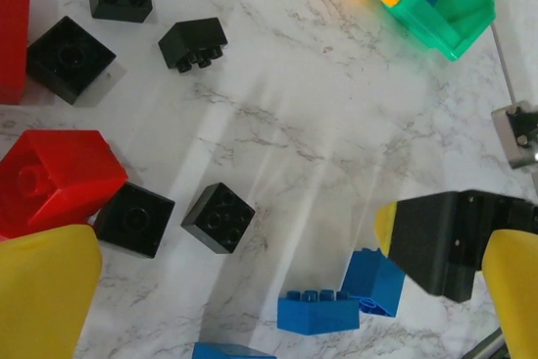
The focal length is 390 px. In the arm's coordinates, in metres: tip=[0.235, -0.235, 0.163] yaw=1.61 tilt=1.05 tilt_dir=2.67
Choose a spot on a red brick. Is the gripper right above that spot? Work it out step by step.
Red brick: pixel (59, 179)
Going straight down, the gripper lands at: (126, 253)
Gap right in the image ≈ -0.040 m
Gap up in the image ≈ 0.029 m
Image right, in the arm's axes = (cos(yaw), sin(yaw)) = (cos(1.61), sin(1.61)) = (-0.039, 0.999)
Image up, in the arm's axes = (-sin(yaw), cos(yaw)) = (-0.999, -0.039)
Move = gap right * image right + gap up * image up = -0.040 * (-0.039, 0.999) + 0.029 * (-0.999, -0.039) = (-0.027, -0.041) m
Target = tip + move = (0.235, -0.235) + (-0.027, -0.041) = (0.208, -0.276) m
Length of the move = sqrt((-0.027)^2 + (-0.041)^2) = 0.049 m
Lined up (within 0.02 m)? 0.049 >= 0.02, so no
